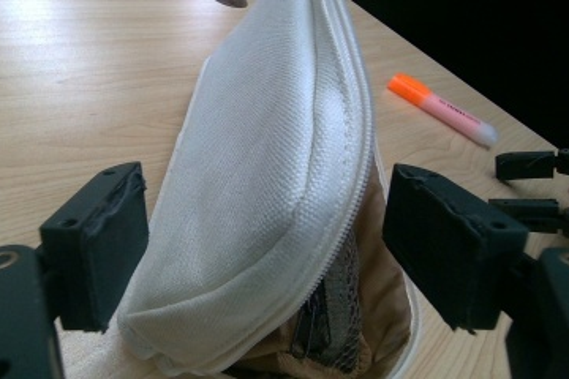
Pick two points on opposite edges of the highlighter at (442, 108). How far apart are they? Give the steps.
Real span ≈ 12.2 cm
Endpoints: (392, 77), (495, 141)
Apparent span = √((495 − 392)² + (141 − 77)²) = 121 px
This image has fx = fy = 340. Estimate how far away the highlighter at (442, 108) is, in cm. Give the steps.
Distance = focal length × real span ÷ apparent span = 340 × 12.2 ÷ 121 = 34.3 cm
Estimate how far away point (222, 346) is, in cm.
9.8
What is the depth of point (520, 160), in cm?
30.3
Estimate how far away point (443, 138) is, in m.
0.340
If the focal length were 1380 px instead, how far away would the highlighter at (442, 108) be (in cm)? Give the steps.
Distance = focal length × real span ÷ apparent span = 1380 × 12.2 ÷ 121 = 139.1 cm
